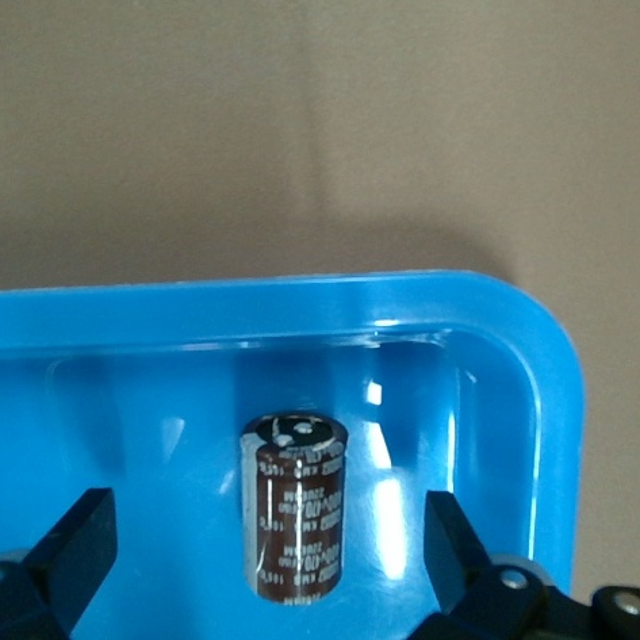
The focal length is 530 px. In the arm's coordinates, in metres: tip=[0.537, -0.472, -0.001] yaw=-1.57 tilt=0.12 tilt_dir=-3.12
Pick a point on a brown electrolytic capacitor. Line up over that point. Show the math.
Brown electrolytic capacitor: at (299, 505)
Spot straight below the gripper: (270, 519)
Error right in the image ≈ 0.009 m
Error up in the image ≈ 0.019 m
Image right, in the arm's axes = (cos(yaw), sin(yaw)) = (cos(-1.57), sin(-1.57)) = (0.001, -1.000)
Image up, in the arm's axes = (-sin(yaw), cos(yaw)) = (1.000, 0.001)
Move = error right * image right + error up * image up = 0.009 * (0.001, -1.000) + 0.019 * (1.000, 0.001) = (0.019, -0.009) m
Target = tip + move = (0.537, -0.472) + (0.019, -0.009) = (0.556, -0.481) m
Distance to move = sqrt(0.019^2 + (-0.009)^2) = 0.021 m
Lined up already (within 0.02 m)? 0.021 >= 0.02, so no
